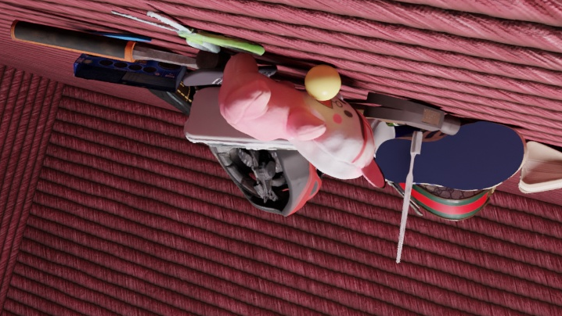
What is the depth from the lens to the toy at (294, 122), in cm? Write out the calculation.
Edges: (218, 93), (382, 175)
True span across the view ≈ 21.6 cm
Apparent span = √((382 - 218)² + (175 - 93)²) = 183 px
Focal length ≈ 720 px
Distance = focal length · true span / apparent span = 720 · 21.6 / 183 = 85.0 cm
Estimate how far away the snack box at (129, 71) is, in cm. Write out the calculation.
Edges: (73, 63), (181, 81)
True span across the view ≈ 16.1 cm
Apparent span = √((181 - 73)² + (81 - 63)²) = 109 px
Distance = focal length · true span / apparent span = 720 · 16.1 / 109 = 106.3 cm
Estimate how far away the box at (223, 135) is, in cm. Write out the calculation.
Edges: (184, 135), (294, 146)
True span across the view ≈ 14.9 cm
Apparent span = √((294 - 184)² + (146 - 135)²) = 111 px
Distance = focal length · true span / apparent span = 720 · 14.9 / 111 = 96.6 cm
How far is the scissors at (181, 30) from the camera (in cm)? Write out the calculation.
Edges: (126, 14), (258, 55)
True span across the view ≈ 15.3 cm
Apparent span = √((258 - 126)² + (55 - 14)²) = 138 px
Distance = focal length · true span / apparent span = 720 · 15.3 / 138 = 79.8 cm
